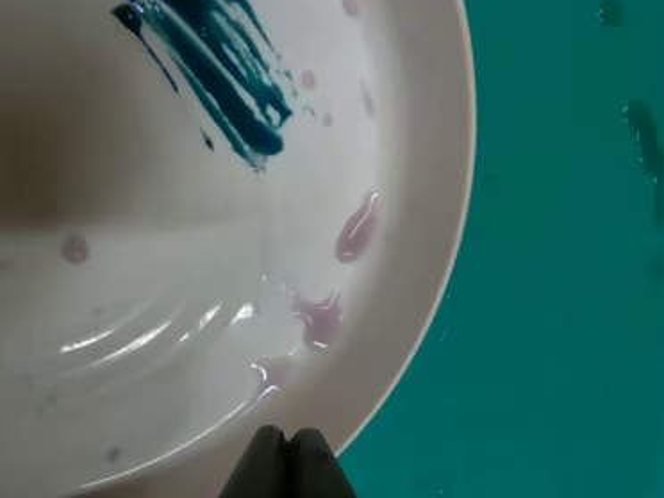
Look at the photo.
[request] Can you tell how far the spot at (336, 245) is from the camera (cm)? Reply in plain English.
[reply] It's 14.1 cm away.
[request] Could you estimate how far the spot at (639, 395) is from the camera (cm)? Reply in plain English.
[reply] About 21.0 cm from the camera.
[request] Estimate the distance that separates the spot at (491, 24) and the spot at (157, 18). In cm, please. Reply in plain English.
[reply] Roughly 8.2 cm.
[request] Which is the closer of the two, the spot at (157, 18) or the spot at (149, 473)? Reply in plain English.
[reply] The spot at (157, 18), by the look of it.
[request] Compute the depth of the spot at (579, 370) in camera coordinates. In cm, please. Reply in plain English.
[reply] Roughly 19.6 cm from the viewpoint.
